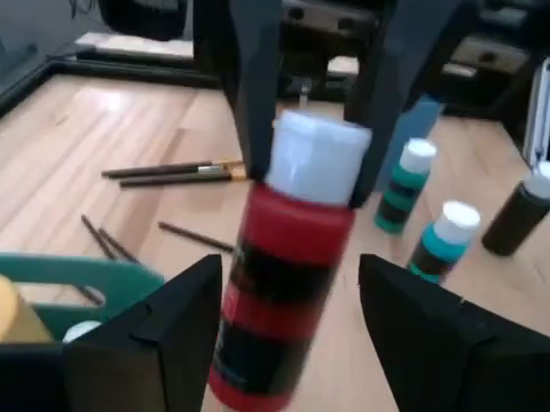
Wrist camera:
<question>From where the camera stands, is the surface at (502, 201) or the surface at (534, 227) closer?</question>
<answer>surface at (534, 227)</answer>
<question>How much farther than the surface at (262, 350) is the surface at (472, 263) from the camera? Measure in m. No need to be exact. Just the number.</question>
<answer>0.25</answer>
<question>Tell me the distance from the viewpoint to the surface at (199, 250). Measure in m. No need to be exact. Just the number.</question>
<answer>0.36</answer>
